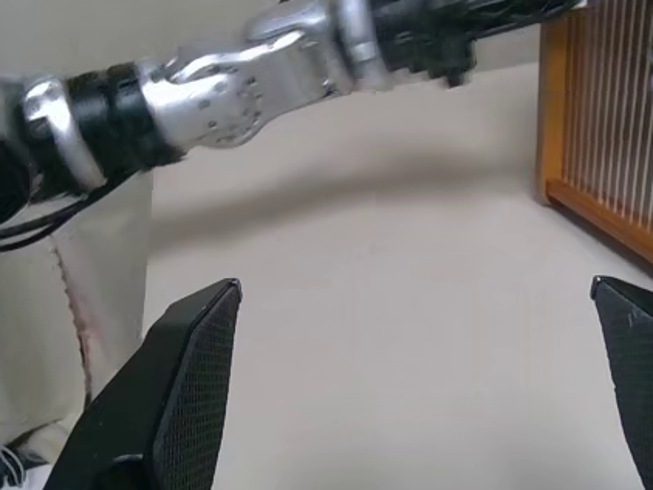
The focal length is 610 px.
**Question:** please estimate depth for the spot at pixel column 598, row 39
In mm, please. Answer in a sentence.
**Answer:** The spot at pixel column 598, row 39 is at a depth of 327 mm.

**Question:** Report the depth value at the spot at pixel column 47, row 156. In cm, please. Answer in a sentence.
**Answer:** Looking through the camera, the spot at pixel column 47, row 156 is about 33.5 cm away.

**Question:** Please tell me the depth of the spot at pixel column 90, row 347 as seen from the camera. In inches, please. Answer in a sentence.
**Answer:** The camera sees the spot at pixel column 90, row 347 at a depth of 47.8 in.

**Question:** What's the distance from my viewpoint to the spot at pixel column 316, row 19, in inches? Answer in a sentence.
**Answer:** Relative to the camera, the spot at pixel column 316, row 19 sits at a depth of 12.7 in.

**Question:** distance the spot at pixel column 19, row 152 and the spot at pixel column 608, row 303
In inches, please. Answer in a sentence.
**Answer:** Between the spot at pixel column 19, row 152 and the spot at pixel column 608, row 303, the distance is 12.1 in.

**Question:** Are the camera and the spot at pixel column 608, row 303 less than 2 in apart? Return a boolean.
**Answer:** False

